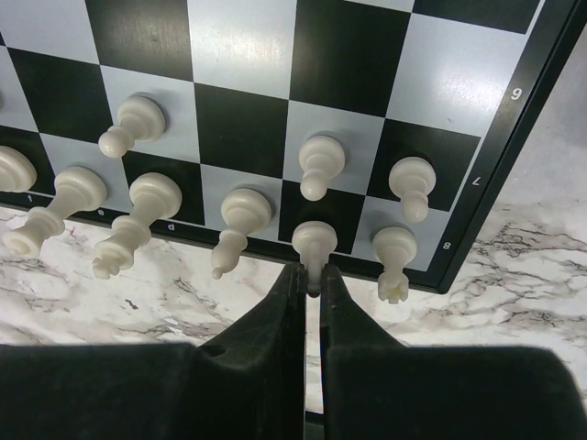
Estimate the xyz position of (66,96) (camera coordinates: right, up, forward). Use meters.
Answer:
(-0.079, 0.043, 0.146)

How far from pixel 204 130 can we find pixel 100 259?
0.055 meters

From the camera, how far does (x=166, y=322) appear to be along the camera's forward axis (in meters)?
0.261

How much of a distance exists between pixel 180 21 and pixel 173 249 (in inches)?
4.85

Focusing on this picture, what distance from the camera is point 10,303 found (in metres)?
0.285

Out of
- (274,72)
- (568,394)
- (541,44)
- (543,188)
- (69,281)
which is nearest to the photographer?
(568,394)

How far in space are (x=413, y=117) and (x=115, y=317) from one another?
233mm

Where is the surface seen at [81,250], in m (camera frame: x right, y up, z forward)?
(-0.117, -0.017, 0.231)

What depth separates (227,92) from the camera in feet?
0.433

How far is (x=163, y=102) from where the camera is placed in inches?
5.49

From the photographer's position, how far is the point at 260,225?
0.156 meters

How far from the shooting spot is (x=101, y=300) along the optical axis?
260 mm

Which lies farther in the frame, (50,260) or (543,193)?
(50,260)

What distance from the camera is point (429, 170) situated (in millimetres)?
129

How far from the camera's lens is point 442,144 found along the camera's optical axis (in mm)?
127

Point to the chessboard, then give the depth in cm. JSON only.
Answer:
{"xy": [241, 45], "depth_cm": 12.1}

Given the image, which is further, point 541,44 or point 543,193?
point 543,193

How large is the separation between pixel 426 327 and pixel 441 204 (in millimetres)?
99
